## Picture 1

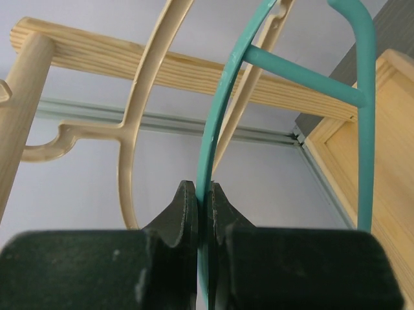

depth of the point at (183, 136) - 59.2 cm
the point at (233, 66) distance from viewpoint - 9.7 cm
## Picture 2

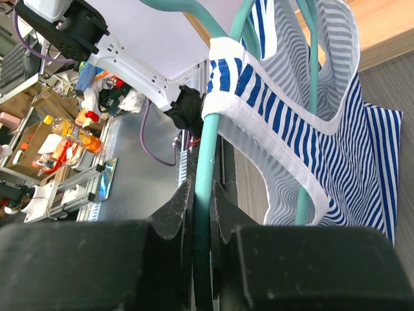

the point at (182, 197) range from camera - 11.1 cm
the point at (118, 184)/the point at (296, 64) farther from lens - the point at (118, 184)
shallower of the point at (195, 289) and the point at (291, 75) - the point at (195, 289)
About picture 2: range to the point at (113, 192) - 82.9 cm
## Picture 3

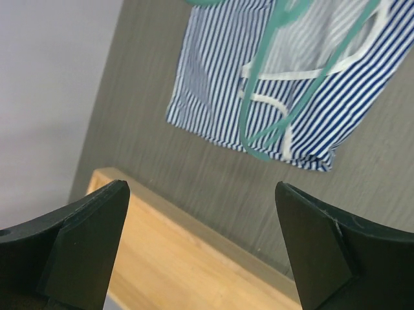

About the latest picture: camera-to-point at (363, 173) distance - 37.2 cm
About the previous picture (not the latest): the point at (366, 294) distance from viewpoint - 2.9 cm
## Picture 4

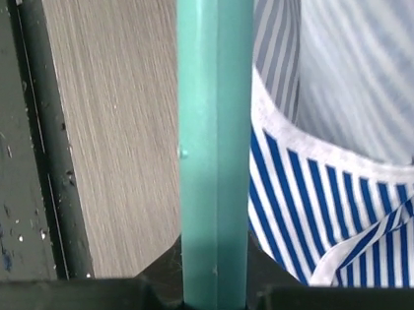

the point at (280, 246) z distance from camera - 25.7 cm
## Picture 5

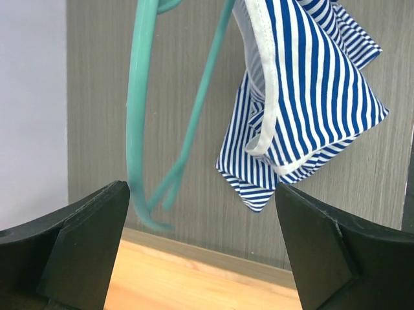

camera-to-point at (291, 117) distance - 22.4 cm
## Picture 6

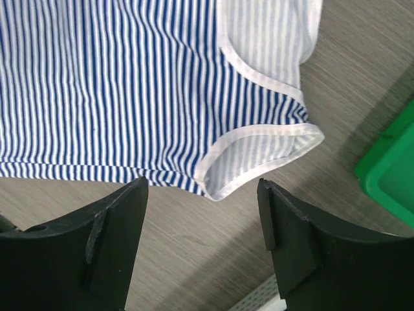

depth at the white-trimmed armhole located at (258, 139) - 29.4 cm
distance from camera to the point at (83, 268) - 7.5 cm
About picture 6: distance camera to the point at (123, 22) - 29.3 cm
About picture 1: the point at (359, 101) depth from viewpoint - 11.7 cm
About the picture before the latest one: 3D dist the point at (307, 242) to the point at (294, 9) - 13.1 cm
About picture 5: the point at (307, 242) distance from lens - 10.3 cm
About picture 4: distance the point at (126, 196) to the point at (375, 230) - 21.3 cm
